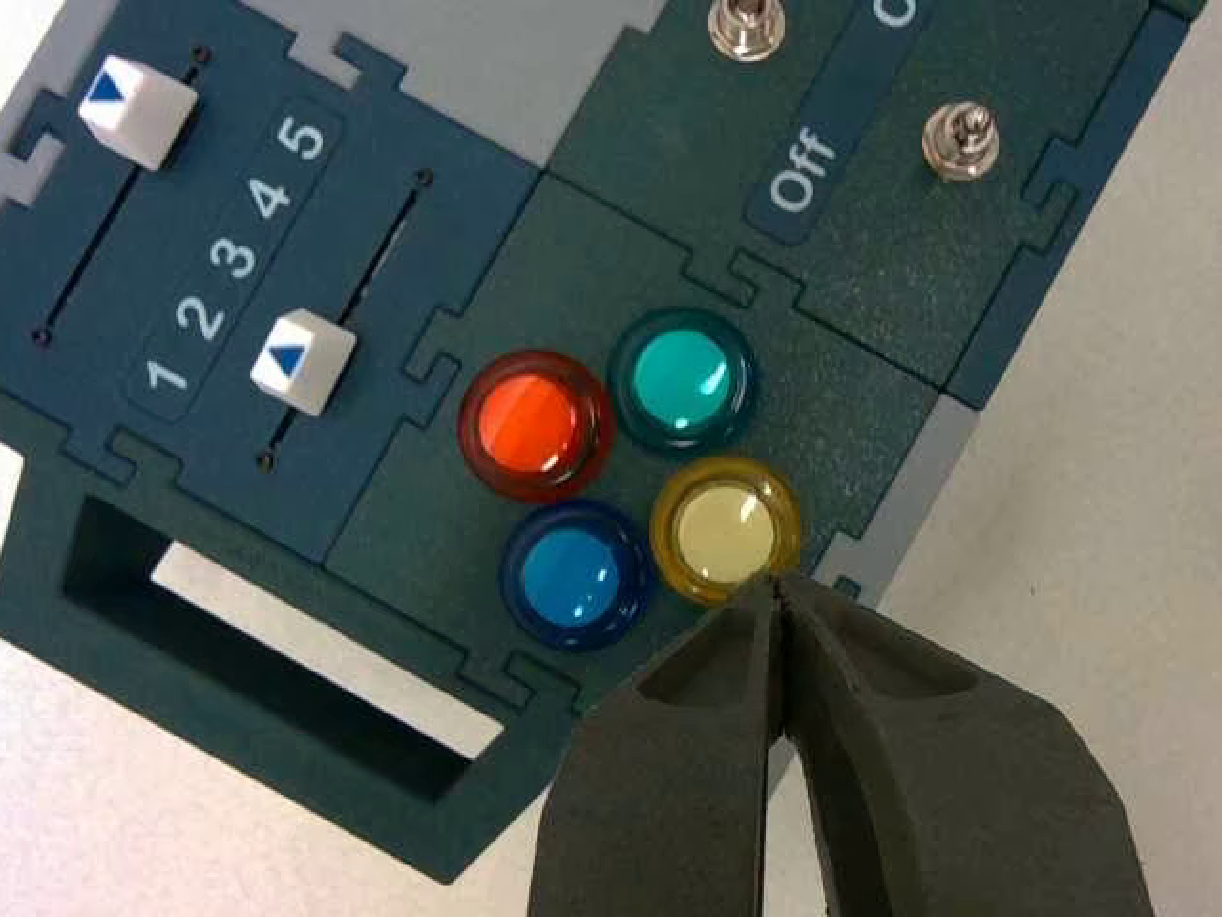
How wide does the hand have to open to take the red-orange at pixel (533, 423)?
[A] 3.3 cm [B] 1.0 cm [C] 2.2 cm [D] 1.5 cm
[A]
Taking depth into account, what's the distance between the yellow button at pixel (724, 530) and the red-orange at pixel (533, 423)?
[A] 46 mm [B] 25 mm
[A]
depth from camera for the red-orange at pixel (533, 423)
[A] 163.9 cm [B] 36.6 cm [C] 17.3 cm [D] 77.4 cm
[C]
